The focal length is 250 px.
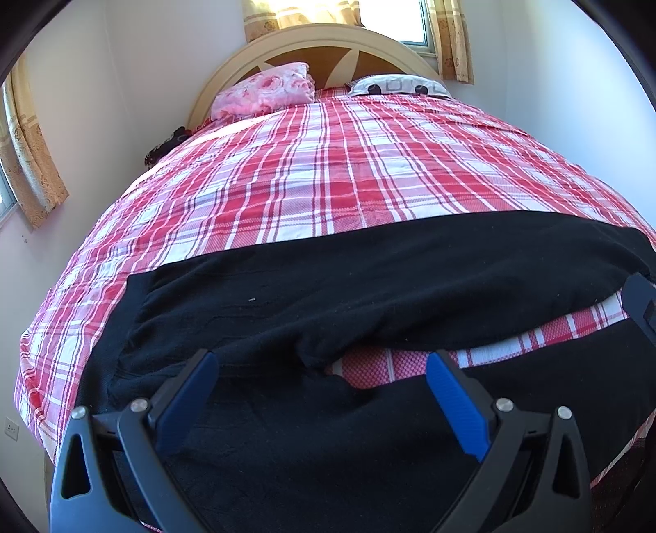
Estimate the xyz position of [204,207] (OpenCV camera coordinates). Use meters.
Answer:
(-0.193, -0.120, 0.374)

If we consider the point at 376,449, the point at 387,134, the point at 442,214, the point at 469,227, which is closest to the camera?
the point at 376,449

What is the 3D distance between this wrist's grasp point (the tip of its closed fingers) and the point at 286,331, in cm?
4.0

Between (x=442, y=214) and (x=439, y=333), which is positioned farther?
(x=442, y=214)

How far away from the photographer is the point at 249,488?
0.358 feet

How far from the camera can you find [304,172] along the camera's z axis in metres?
0.396

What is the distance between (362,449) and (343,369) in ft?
0.194

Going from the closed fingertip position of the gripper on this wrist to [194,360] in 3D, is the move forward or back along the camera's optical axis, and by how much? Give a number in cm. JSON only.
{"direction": "back", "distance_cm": 3.9}

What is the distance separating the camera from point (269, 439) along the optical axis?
0.130 meters

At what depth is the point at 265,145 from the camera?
1.812 ft

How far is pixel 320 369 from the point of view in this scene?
16.1 centimetres

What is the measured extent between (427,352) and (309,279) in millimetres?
121

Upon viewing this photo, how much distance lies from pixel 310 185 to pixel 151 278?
25.8 centimetres

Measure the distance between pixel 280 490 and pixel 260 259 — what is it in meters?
0.211

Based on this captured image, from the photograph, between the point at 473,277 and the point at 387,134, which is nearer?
the point at 473,277

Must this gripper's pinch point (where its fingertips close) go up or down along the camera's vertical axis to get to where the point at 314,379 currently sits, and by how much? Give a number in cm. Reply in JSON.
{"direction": "down", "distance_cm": 2.9}

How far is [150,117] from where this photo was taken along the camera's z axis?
4.260 ft

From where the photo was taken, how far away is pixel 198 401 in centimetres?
8.2

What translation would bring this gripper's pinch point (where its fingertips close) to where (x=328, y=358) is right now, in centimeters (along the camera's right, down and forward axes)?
(0.5, 1.7, 2.9)

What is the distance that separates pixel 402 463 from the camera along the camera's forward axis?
0.110 metres

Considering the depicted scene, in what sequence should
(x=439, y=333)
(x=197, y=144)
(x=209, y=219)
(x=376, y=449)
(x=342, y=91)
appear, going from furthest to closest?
(x=342, y=91) → (x=197, y=144) → (x=209, y=219) → (x=439, y=333) → (x=376, y=449)

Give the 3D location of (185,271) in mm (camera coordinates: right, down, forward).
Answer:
(-151, -10, 253)

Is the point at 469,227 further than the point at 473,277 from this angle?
Yes

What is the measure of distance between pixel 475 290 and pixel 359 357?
99mm

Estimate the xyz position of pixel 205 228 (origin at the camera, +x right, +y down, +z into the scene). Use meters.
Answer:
(-0.166, -0.074, 0.330)

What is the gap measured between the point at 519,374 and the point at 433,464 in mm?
83

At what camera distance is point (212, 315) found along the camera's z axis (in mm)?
211
